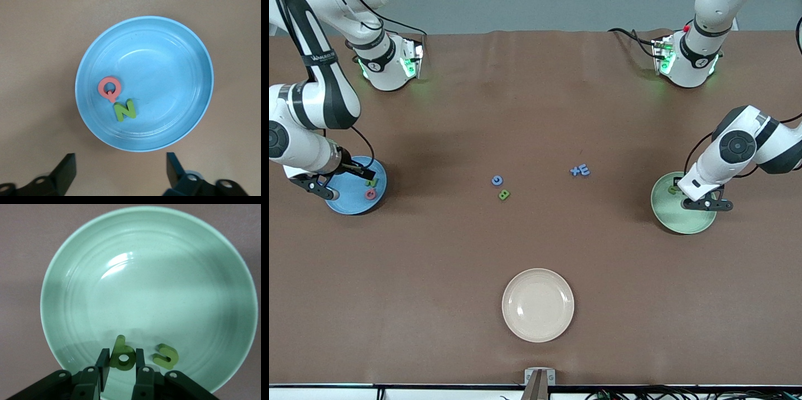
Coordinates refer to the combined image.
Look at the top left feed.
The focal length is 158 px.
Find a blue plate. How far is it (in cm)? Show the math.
Location: (163, 73)
Endpoints: (75, 84), (213, 84)
Span in pixels = 213 - 75 = 138 px
Real span ≈ 19.1 cm
Distance = focal length × real span / span in pixels = 158 × 19.1 / 138 = 21.9 cm
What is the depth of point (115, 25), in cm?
18.5
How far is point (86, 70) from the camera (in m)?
0.209
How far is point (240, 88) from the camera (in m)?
0.268
